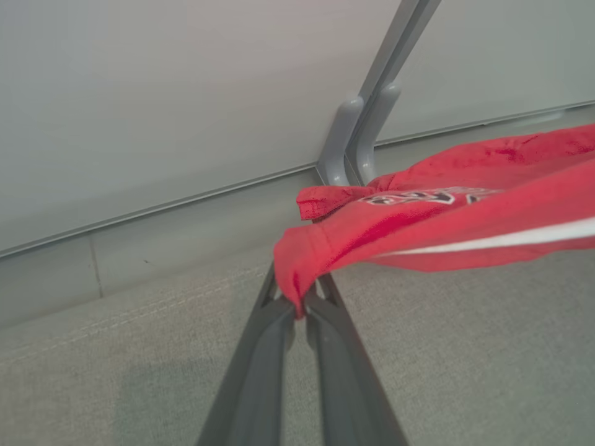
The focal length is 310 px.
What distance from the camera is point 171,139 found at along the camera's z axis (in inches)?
14.41

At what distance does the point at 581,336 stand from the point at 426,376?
165 millimetres

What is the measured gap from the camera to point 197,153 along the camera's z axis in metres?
0.412

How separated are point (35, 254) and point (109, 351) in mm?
347

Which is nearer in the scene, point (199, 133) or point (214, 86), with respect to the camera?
point (214, 86)

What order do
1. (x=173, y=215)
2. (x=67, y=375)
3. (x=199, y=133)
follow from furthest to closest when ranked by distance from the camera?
(x=173, y=215), (x=199, y=133), (x=67, y=375)

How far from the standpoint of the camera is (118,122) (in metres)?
0.310

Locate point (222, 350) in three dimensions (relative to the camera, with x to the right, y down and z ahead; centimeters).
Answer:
(-5.1, 8.8, 21.3)

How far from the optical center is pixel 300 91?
14.24 inches

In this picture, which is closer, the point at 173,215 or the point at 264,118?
the point at 264,118

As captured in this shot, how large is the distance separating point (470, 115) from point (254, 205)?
0.467 meters

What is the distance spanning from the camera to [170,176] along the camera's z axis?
1.453 feet

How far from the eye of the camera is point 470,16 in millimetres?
339

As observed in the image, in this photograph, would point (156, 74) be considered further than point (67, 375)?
Yes

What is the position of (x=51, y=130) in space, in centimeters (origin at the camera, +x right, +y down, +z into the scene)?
(-23.4, -8.8, 28.8)

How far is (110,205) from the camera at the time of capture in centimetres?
45.9

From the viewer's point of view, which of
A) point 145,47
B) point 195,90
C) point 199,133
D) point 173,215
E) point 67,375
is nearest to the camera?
point 67,375

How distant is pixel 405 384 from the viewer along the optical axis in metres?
0.219

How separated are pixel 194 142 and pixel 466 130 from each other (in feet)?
1.938

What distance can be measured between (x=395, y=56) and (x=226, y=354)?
0.369 meters

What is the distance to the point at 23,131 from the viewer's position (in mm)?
276

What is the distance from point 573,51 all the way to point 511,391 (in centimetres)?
55.5

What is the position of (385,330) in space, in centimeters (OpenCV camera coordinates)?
(6.8, 8.3, 23.4)
